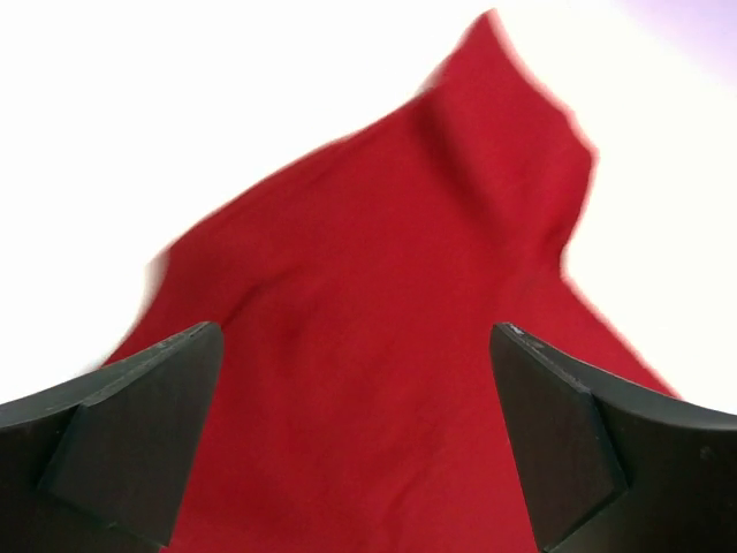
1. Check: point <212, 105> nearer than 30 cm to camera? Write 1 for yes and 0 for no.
1
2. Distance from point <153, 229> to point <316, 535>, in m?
0.213 m
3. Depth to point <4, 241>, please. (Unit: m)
0.216 m
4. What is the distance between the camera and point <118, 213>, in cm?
23.7 cm
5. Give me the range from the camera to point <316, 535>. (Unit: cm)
28.7 cm
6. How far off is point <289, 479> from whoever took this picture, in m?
0.279 m
